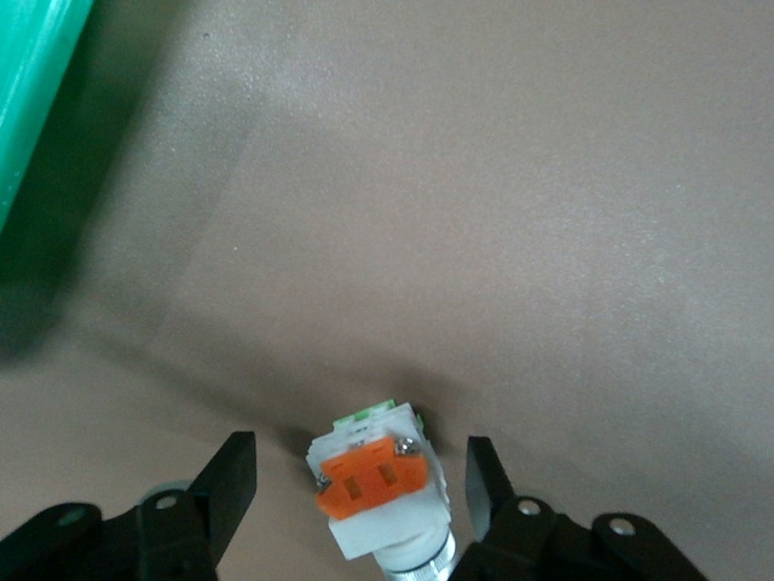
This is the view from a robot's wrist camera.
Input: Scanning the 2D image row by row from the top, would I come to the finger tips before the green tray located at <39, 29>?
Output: No.
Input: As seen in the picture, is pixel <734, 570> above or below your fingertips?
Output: In the picture, pixel <734, 570> is below the fingertips.
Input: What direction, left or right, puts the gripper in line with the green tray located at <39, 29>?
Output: My answer: left.
